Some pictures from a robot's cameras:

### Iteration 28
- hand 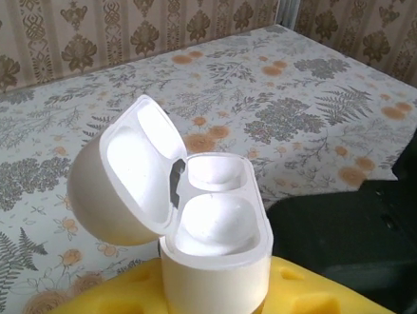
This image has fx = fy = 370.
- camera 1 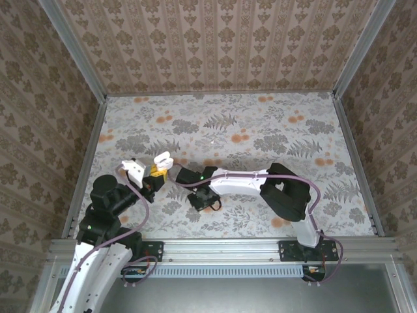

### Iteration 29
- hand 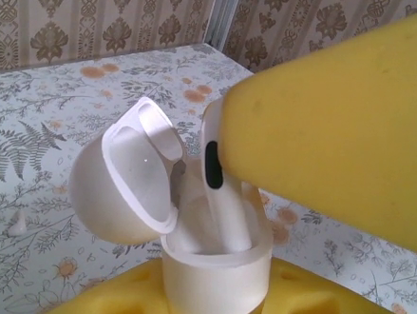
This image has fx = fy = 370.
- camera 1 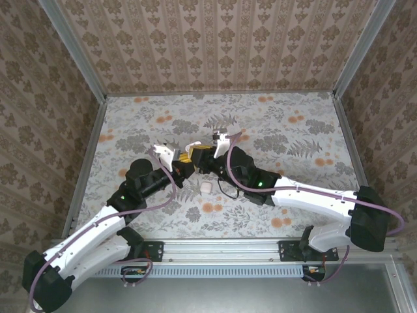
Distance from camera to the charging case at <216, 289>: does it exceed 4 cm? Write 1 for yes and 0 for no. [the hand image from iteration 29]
1

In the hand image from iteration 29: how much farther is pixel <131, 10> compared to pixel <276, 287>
64 cm

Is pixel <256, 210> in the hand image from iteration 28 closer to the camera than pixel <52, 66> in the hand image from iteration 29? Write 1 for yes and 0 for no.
1

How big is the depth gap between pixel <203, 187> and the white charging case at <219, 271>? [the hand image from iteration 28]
3 cm

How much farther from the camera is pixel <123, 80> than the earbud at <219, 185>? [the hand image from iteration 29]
58 cm

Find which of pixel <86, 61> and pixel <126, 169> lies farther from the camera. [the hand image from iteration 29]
Pixel <86, 61>

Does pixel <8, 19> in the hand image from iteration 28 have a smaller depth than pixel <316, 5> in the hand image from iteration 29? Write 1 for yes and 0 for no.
1

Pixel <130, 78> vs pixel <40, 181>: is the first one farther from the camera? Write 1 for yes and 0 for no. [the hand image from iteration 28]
1

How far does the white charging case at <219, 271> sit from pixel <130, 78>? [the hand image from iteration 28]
64 cm

